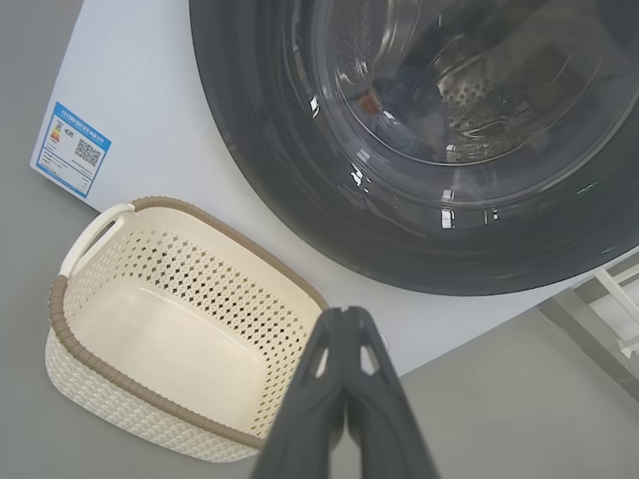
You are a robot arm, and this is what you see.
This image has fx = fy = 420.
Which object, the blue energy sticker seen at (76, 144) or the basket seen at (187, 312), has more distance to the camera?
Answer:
That would be the basket.
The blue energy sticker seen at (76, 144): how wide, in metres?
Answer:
Probably around 0.068 metres.
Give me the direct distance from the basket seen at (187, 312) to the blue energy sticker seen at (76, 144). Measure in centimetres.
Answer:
It's about 24.3 centimetres.
